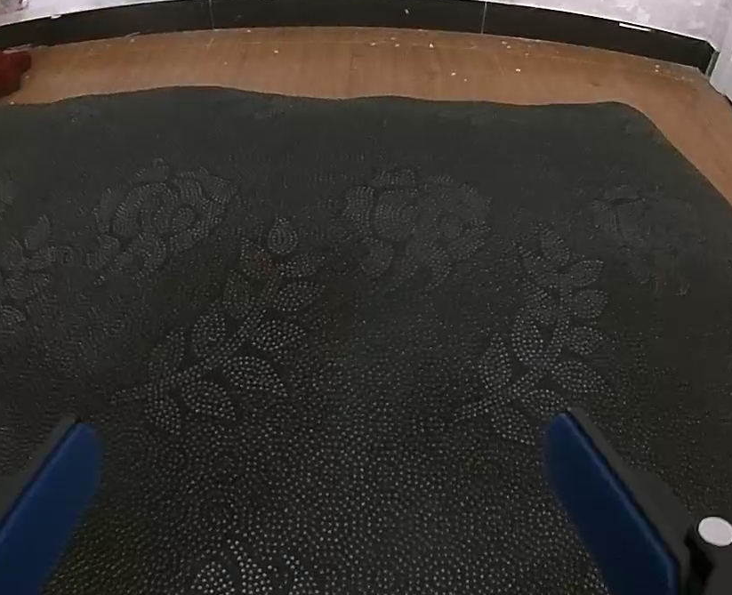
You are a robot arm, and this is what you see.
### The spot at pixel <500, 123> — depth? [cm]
39.9 cm

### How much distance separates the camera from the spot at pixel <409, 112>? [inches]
15.8 in

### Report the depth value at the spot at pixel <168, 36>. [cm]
140.7 cm

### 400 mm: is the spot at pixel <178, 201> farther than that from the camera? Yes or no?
no

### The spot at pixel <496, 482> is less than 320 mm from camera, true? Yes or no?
yes

